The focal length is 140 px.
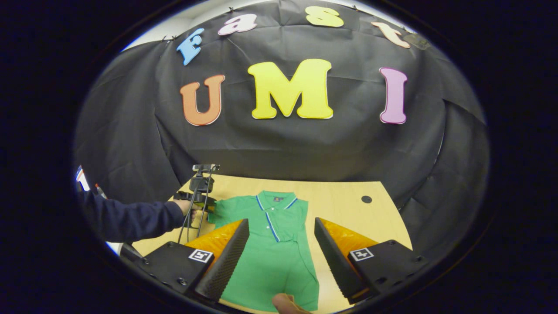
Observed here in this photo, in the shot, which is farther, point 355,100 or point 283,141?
point 283,141

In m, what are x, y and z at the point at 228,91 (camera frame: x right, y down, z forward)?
(-0.243, -0.370, 0.546)

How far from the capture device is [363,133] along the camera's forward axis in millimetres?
523

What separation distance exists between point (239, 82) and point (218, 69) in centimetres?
16.2

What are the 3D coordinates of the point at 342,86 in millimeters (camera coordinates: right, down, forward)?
(254, -343, 450)

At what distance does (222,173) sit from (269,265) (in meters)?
0.625

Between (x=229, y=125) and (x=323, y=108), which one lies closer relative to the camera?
(x=323, y=108)

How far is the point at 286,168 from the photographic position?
690 mm

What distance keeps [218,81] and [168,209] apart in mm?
643

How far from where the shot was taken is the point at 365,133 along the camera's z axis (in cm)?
52.1

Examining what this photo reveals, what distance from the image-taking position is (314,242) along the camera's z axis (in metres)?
0.371

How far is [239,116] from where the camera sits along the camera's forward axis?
0.595 metres

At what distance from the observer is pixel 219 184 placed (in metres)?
0.694

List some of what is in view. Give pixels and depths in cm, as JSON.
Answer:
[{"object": "green shirt", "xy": [272, 257], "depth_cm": 31.9}, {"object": "black cloth wall", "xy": [284, 144], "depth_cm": 62.3}]

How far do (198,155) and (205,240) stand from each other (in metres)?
0.771

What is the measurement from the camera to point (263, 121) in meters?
0.589

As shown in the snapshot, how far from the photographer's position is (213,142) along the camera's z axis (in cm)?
67.2
